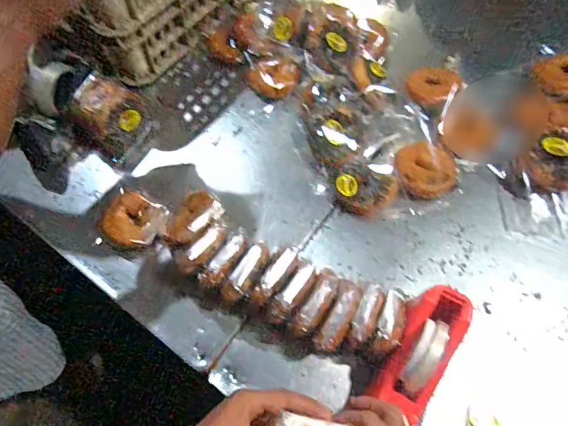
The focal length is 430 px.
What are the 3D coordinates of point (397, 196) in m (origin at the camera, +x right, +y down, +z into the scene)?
(0.186, -0.029, 0.730)

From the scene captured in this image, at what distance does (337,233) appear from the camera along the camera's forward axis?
0.724 meters

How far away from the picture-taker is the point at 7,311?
0.806 m

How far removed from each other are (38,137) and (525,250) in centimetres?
82.6

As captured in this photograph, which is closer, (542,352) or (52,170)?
(542,352)

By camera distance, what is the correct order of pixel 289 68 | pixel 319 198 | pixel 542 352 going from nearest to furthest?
pixel 542 352 < pixel 319 198 < pixel 289 68

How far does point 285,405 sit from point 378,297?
0.217 m

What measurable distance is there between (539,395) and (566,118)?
18.33 inches

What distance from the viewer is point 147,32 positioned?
785mm

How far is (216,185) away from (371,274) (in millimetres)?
300

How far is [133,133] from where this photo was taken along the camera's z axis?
0.773 m

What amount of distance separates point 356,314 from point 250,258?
16.1cm

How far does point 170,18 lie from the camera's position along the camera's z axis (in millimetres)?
821

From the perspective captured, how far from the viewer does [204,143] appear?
796 millimetres

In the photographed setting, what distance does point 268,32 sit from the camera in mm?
850

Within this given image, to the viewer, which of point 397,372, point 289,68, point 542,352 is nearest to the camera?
point 397,372

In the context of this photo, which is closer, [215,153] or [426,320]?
[426,320]

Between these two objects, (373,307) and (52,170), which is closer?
(373,307)

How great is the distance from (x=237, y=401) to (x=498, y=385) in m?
0.390

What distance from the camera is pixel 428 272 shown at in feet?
2.239

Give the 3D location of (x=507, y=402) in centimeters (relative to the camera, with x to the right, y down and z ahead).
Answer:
(28.9, 24.6, 58.8)

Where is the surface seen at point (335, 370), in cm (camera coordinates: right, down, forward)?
(7.0, 22.1, 62.0)

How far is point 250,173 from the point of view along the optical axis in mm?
774
